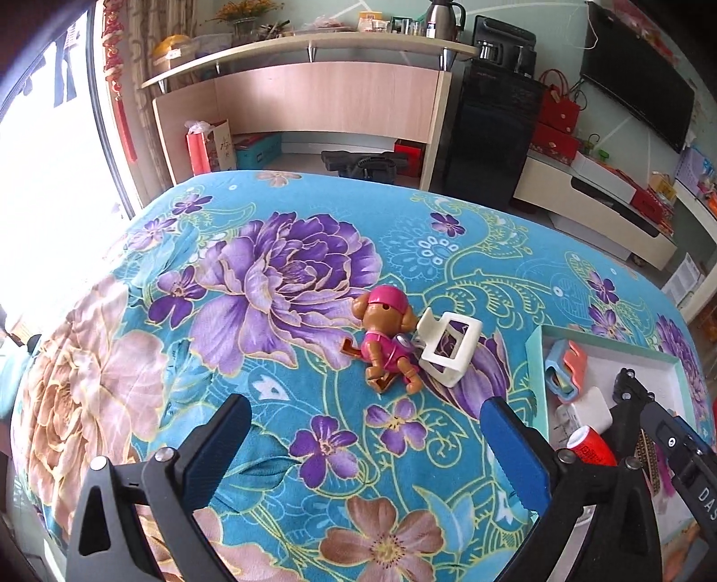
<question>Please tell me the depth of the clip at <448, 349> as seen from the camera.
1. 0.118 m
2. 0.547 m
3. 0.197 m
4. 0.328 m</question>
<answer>3</answer>
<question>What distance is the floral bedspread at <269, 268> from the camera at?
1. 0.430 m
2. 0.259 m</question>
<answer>2</answer>
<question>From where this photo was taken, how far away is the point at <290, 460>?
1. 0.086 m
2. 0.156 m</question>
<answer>2</answer>
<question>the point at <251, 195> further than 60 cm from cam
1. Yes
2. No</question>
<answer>2</answer>
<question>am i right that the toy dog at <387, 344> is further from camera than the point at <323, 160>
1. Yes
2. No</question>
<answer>2</answer>
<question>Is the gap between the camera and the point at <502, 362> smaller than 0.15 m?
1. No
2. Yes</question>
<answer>1</answer>
